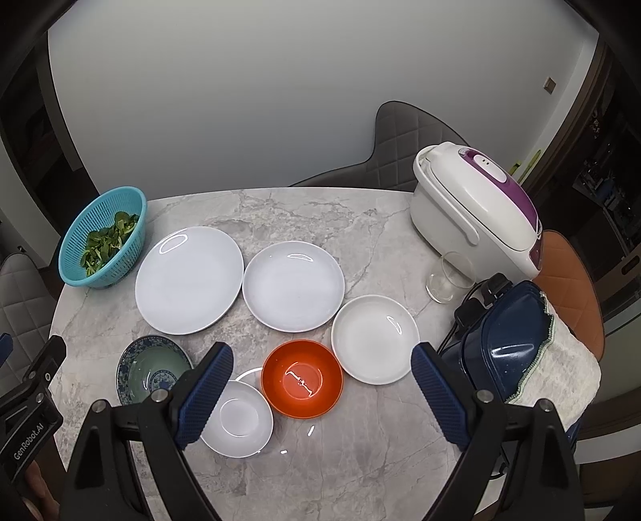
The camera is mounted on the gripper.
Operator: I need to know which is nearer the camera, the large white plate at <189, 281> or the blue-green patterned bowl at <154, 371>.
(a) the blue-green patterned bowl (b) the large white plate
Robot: a
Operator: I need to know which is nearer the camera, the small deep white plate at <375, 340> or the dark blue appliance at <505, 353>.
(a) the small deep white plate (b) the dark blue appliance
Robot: b
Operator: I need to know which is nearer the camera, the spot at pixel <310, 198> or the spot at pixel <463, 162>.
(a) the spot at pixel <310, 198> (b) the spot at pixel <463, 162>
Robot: b
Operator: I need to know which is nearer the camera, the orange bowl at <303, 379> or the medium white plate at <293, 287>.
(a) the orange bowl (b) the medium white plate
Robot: a
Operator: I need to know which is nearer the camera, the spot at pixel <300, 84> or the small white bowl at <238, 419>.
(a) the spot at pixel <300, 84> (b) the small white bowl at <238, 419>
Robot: b
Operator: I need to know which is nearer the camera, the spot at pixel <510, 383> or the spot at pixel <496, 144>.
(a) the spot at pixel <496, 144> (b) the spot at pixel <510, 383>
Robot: b
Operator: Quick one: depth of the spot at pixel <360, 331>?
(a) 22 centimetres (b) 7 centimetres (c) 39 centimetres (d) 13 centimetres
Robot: c
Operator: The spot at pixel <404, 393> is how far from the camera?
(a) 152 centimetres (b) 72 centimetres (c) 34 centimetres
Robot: c
